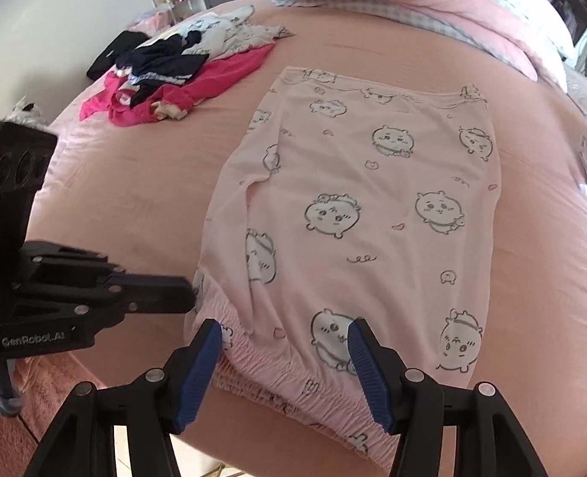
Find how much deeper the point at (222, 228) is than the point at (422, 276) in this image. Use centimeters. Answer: Around 3.1 cm, I think.
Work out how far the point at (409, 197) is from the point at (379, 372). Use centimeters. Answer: I'd say 15.8 cm.
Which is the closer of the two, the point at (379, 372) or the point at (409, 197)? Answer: The point at (379, 372) is closer to the camera.
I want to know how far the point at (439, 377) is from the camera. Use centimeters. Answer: Approximately 13.1 cm.
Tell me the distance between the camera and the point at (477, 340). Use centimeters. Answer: That's 13.5 cm.
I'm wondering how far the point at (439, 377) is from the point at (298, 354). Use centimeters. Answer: About 9.4 cm apart.
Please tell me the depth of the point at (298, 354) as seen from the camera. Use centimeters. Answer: 14.7 cm.
